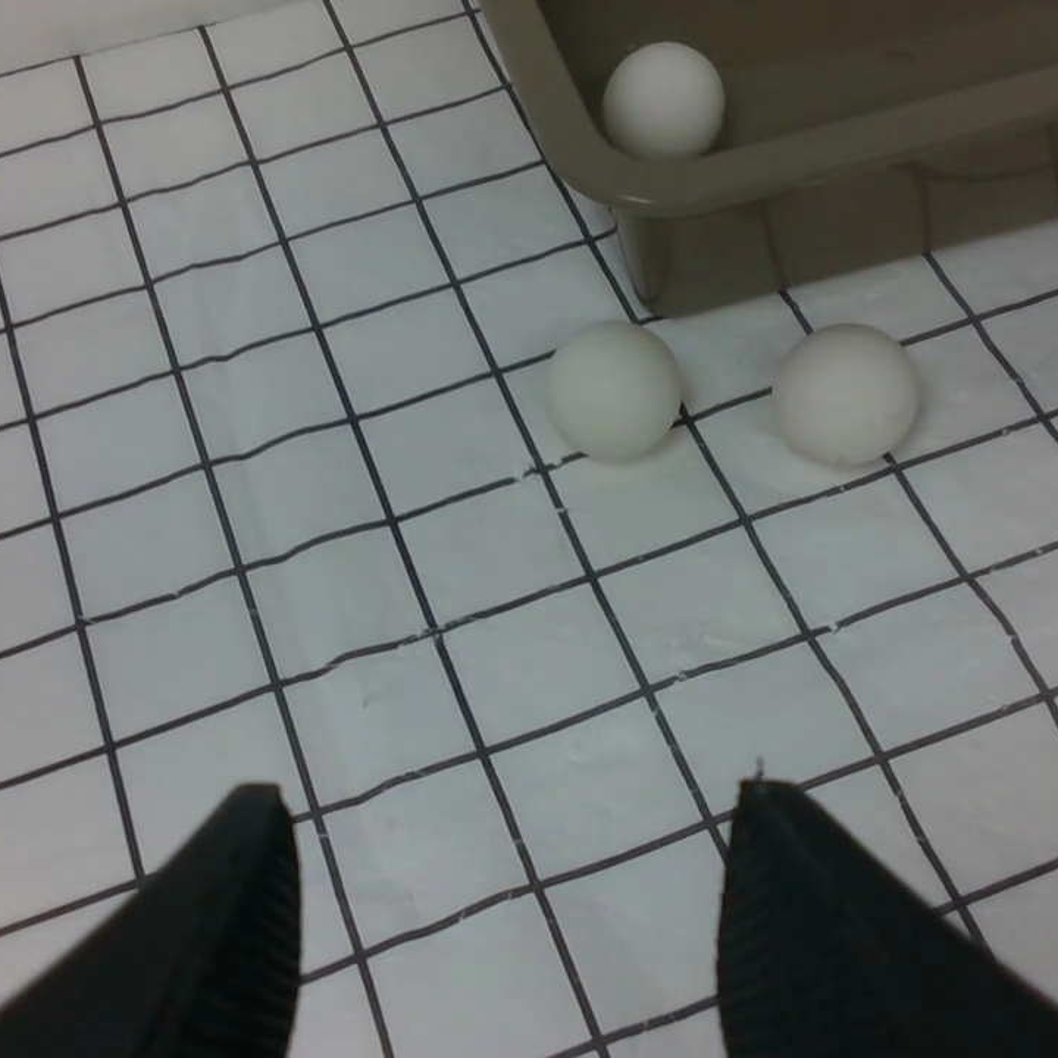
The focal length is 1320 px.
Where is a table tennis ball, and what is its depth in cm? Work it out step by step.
Position in the image: (667, 85)
Opposite edges: (603, 100), (725, 100)
Size in pixels = 725 - 603 = 122 px
Physical size ≈ 4.1 cm
Distance = focal length * physical size / size in pixels = 1320 * 4.1 / 122 = 44.4 cm
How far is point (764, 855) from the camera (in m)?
0.102
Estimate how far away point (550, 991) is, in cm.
32.6
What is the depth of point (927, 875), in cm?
33.6
